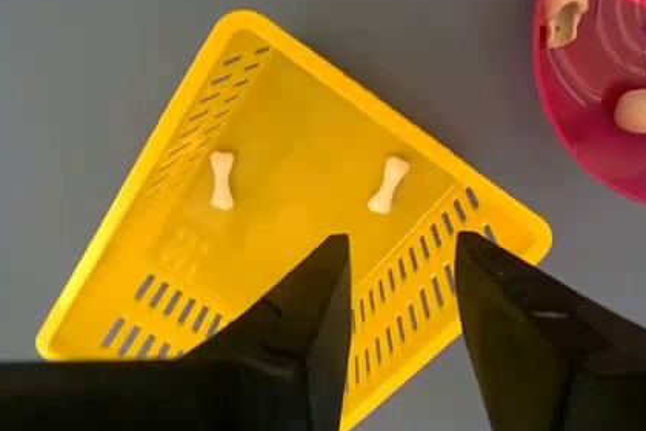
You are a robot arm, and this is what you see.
Facing the same way as the lens, would the yellow tray @ (186, 259) be off to your left or right?
Answer:
Left.
Suppose the yellow tray @ (186, 259) gets bumped leftward in the photo. Does that move it toward the centre?
Answer:
No.
